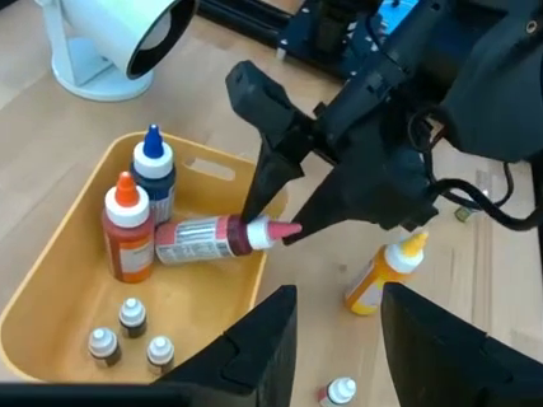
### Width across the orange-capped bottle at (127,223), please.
~3.2 cm.

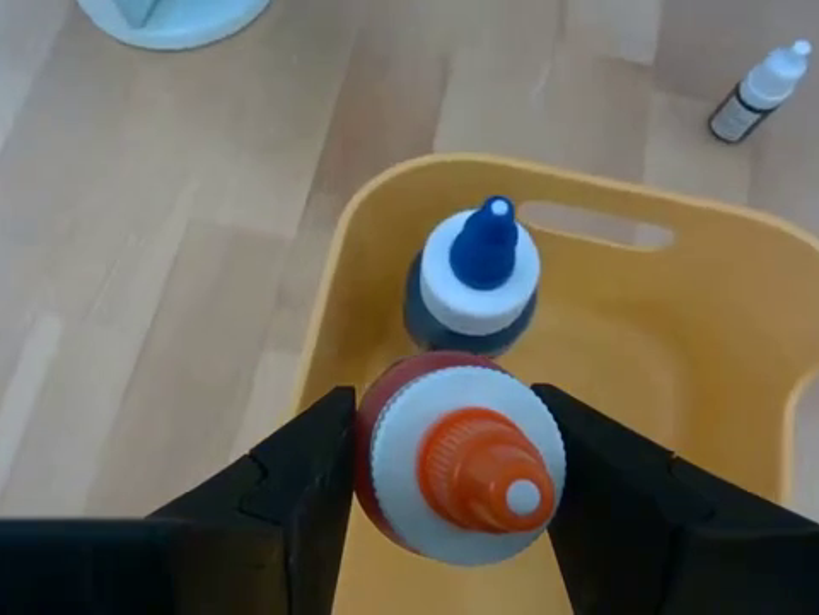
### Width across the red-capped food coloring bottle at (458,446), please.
~3.0 cm.

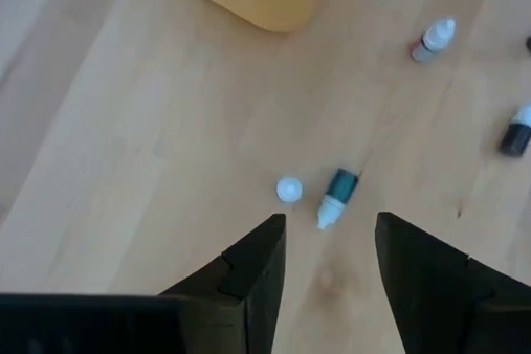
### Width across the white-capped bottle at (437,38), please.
~1.9 cm.

